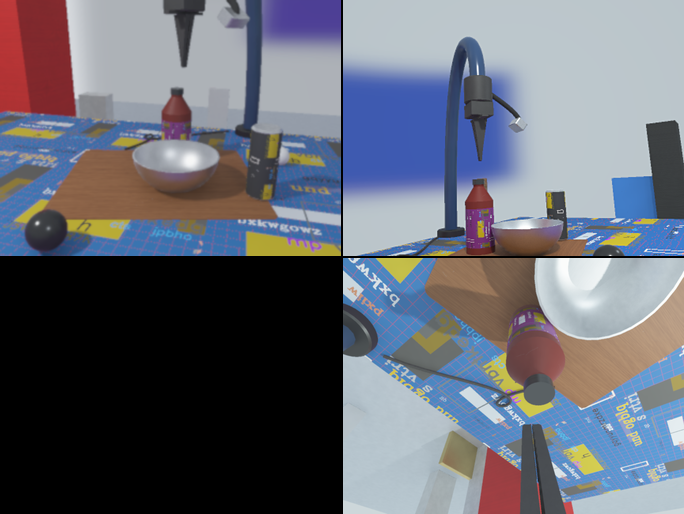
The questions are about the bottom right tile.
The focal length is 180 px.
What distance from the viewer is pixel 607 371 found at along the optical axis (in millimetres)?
365

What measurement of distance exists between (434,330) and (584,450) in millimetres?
502

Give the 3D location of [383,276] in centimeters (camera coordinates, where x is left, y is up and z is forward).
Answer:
(19.1, 16.0, 27.0)

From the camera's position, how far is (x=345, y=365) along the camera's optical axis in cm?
141.0

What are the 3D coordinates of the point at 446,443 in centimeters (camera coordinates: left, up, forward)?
(64.5, -56.2, 177.8)

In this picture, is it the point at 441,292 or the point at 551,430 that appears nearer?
the point at 441,292

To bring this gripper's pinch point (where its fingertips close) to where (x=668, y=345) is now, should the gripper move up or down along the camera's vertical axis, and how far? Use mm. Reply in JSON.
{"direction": "up", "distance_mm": 102}

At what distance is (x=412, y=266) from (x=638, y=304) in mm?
319

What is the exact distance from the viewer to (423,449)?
6.968 feet

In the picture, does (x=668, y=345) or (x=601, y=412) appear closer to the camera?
(x=668, y=345)

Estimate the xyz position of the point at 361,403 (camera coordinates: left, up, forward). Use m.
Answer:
(1.383, -0.157, 1.667)

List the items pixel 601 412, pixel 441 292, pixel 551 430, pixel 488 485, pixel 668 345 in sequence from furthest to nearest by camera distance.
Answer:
pixel 488 485, pixel 551 430, pixel 601 412, pixel 668 345, pixel 441 292

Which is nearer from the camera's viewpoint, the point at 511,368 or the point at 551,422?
the point at 511,368

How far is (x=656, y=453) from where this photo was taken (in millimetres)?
548

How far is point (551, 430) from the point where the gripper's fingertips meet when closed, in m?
0.374

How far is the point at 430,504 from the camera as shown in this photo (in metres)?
2.129

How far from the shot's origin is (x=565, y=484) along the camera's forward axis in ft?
2.265

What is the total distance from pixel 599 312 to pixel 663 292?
0.243 feet

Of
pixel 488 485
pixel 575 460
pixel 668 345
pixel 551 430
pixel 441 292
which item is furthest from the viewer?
pixel 488 485

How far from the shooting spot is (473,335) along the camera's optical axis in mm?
324

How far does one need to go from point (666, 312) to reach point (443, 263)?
347mm

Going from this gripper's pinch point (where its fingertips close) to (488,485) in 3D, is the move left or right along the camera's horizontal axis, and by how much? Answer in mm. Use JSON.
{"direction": "left", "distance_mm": 172}

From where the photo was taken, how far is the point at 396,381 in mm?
1498

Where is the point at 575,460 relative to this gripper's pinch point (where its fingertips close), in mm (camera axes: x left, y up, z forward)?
(-182, -205, 445)

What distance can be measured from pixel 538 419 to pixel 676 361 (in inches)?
11.87

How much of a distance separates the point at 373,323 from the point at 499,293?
22.2 cm

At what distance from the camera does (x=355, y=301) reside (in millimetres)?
292
